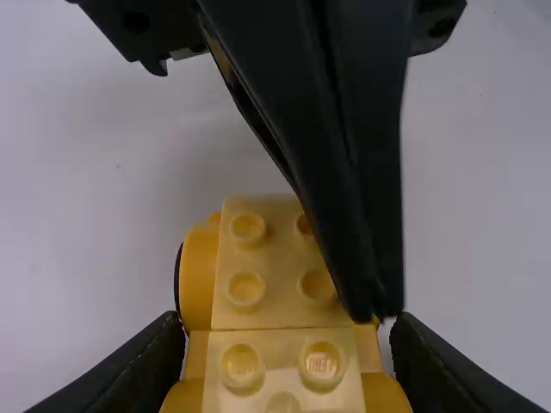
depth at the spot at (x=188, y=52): 11 centimeters.
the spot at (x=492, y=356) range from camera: 11 centimeters.
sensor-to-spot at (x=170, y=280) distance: 12 centimeters.
